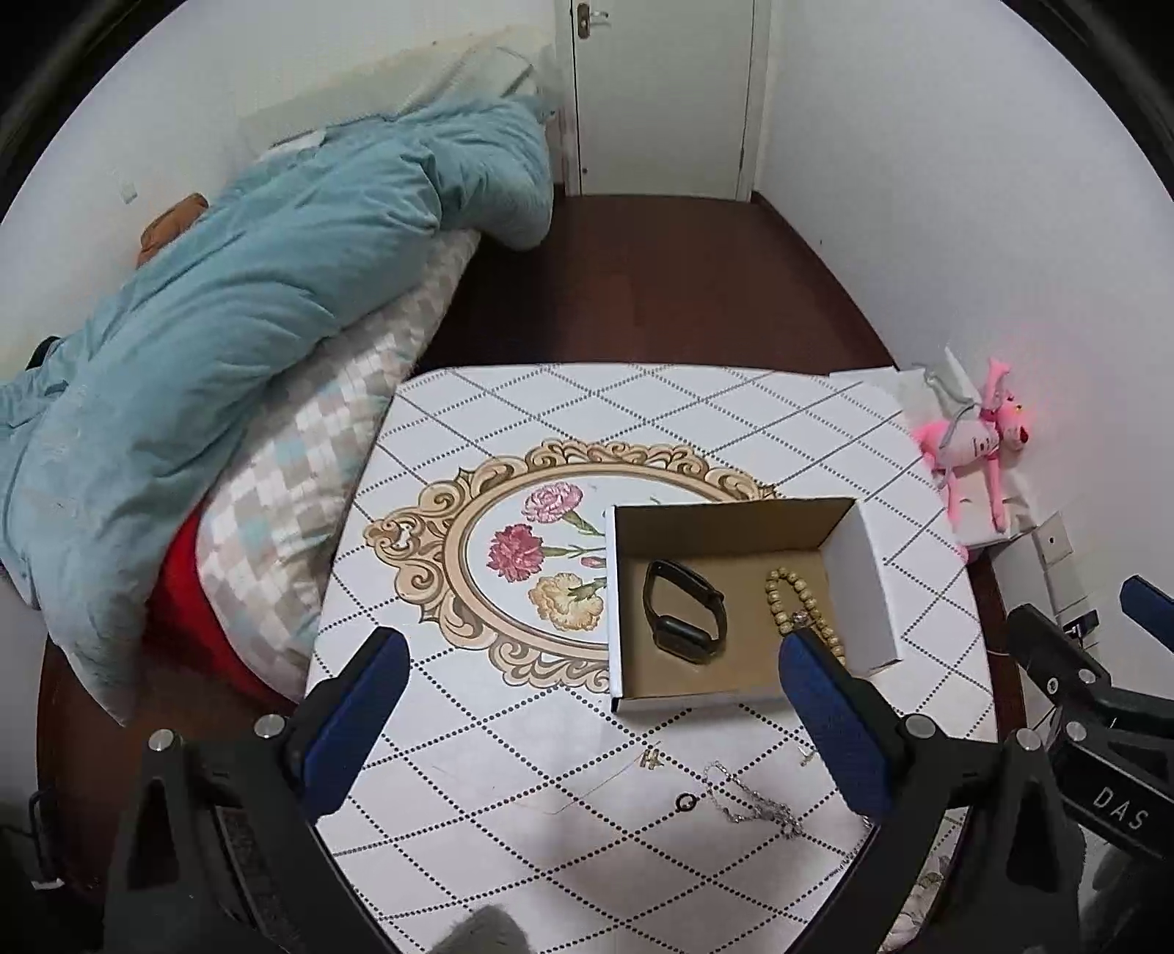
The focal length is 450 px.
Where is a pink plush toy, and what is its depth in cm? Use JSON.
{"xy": [952, 445], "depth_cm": 63.9}
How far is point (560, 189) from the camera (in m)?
1.837
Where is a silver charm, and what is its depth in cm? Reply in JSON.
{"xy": [764, 809], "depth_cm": 22.9}
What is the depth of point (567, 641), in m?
0.303
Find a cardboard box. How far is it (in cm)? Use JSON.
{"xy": [731, 544], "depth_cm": 31.9}
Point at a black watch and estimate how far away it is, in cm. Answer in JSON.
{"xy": [679, 637], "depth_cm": 27.2}
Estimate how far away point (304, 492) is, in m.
0.361
